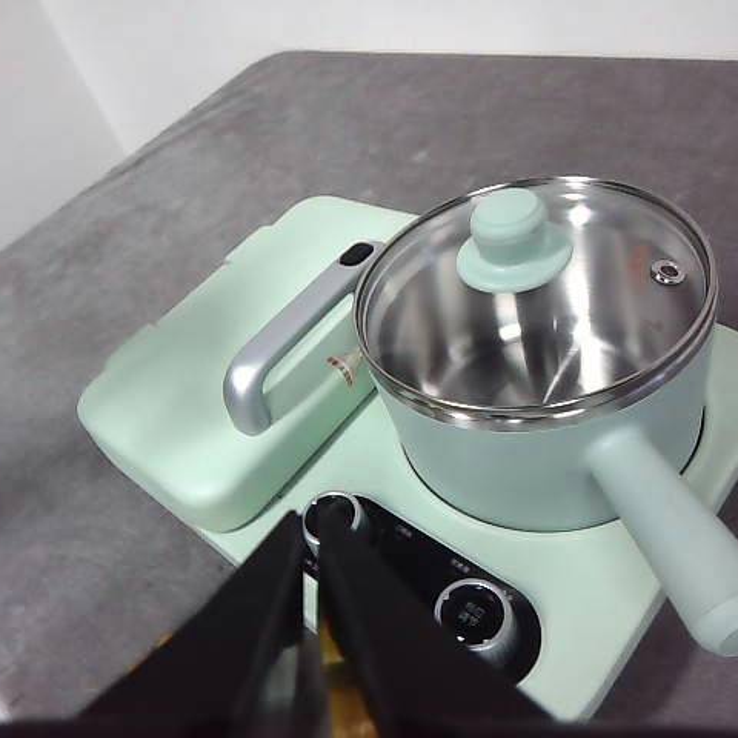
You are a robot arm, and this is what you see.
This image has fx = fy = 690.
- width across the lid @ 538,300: 9.9 cm
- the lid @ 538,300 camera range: 29.3 cm
